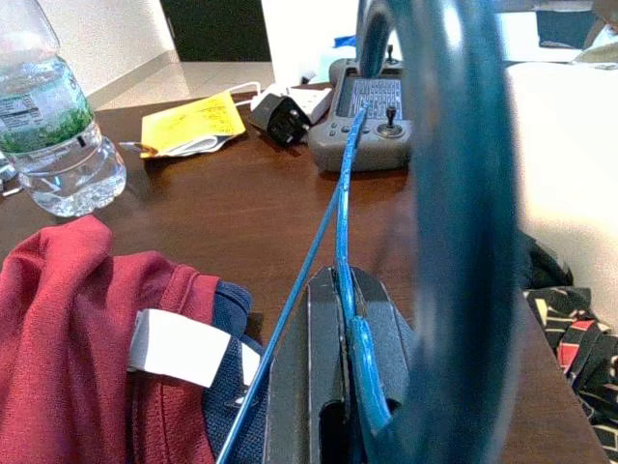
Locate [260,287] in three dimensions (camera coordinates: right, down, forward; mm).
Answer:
(-35, 43, 282)

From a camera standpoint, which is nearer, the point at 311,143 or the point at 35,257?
the point at 35,257

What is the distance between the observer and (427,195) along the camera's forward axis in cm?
5.6

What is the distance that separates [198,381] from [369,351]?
109 millimetres

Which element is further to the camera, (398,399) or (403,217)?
(403,217)

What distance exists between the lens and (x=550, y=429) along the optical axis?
194mm

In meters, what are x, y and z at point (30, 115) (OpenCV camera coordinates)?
(-0.225, -0.091, 0.316)

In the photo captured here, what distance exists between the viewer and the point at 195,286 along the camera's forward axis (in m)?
0.215

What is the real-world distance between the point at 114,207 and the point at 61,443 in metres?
0.307

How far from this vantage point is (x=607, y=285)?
0.431 m

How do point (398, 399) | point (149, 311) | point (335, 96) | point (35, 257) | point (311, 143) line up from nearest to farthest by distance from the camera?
point (398, 399), point (149, 311), point (35, 257), point (311, 143), point (335, 96)

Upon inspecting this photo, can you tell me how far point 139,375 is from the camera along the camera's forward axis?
154 mm

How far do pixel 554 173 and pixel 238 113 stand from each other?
1.262ft

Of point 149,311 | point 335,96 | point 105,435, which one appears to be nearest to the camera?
point 105,435

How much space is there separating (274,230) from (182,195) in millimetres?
118

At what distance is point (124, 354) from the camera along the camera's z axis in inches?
5.74

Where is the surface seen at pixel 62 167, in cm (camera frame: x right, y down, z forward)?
(-22.1, -5.4, 35.1)

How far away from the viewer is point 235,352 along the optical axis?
0.573 feet

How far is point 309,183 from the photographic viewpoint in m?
0.375

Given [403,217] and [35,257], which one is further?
[403,217]

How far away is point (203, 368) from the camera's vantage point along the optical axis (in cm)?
15.9

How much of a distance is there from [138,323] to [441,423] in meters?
0.142

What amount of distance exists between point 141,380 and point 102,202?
286 millimetres
